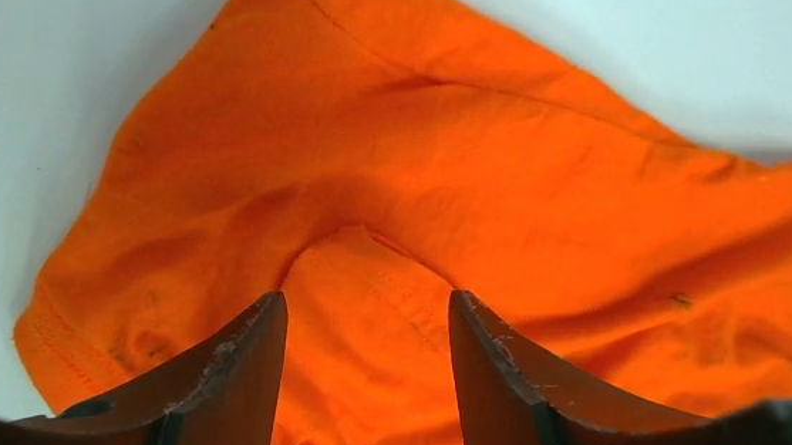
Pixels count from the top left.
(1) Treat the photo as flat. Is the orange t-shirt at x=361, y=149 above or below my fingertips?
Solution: above
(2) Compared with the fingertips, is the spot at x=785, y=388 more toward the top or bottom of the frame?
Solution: bottom
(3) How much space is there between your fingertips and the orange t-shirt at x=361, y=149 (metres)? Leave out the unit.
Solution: 0.046
